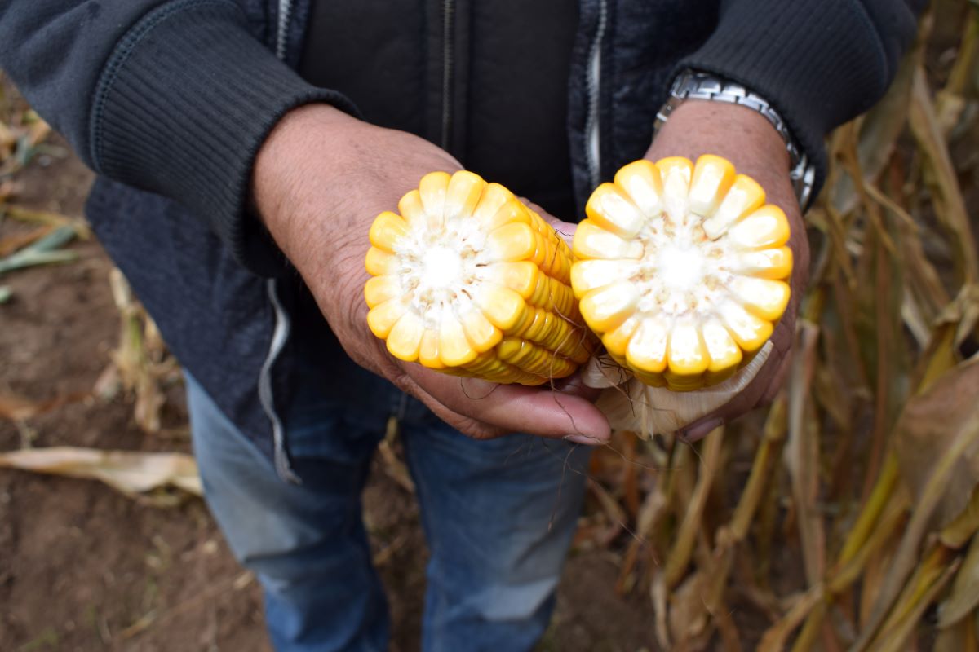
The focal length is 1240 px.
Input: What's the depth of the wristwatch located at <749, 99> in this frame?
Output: 375 mm
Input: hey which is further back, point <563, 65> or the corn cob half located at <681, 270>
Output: Point <563, 65>
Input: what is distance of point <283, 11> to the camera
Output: 388 mm
